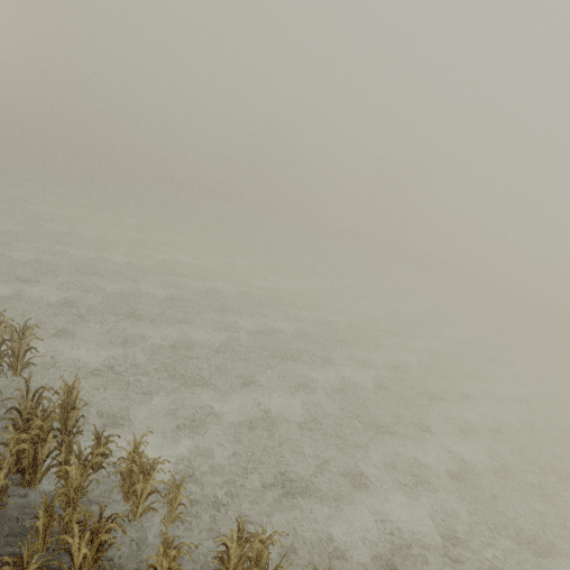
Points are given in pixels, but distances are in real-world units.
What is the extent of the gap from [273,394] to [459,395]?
10.4m

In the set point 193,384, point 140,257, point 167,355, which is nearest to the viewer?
point 193,384

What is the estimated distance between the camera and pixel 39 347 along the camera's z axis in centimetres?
1187

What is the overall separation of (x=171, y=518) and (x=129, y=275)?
15.4 meters

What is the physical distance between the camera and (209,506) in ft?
27.1

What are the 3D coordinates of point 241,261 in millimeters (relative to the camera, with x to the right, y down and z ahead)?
(-3772, -1949, 31035)

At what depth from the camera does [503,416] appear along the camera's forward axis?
17278 mm

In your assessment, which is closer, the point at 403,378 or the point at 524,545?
the point at 524,545

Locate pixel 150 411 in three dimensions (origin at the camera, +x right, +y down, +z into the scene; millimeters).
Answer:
(-4063, 3829, 10614)

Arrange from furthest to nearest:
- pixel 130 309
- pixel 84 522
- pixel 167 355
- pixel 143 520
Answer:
pixel 130 309, pixel 167 355, pixel 143 520, pixel 84 522

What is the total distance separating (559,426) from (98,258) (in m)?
26.6

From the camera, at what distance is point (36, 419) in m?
7.65

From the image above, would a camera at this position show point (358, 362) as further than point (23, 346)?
Yes

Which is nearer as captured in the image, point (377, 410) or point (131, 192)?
point (377, 410)

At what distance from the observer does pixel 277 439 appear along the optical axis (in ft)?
36.5

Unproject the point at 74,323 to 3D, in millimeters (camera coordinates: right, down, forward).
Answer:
(-8304, 1541, 13831)

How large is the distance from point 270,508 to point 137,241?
23371 mm

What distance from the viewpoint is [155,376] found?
481 inches

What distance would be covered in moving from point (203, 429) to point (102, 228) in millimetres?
22956

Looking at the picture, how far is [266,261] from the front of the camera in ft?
111

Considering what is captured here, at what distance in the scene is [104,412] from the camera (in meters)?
10.0
